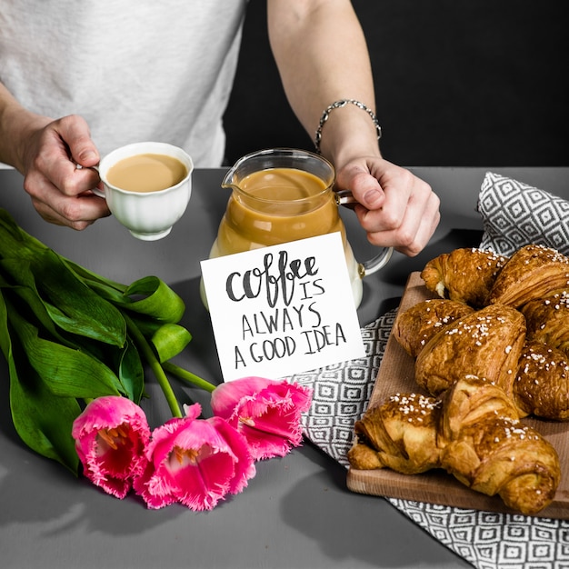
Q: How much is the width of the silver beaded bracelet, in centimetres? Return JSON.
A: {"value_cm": 5.6}
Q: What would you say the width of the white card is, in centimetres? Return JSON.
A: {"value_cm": 10.6}
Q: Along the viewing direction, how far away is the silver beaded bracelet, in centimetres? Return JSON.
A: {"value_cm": 120.5}
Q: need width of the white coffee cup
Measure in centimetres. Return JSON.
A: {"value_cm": 7.6}
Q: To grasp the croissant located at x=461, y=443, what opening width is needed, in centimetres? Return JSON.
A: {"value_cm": 7.3}
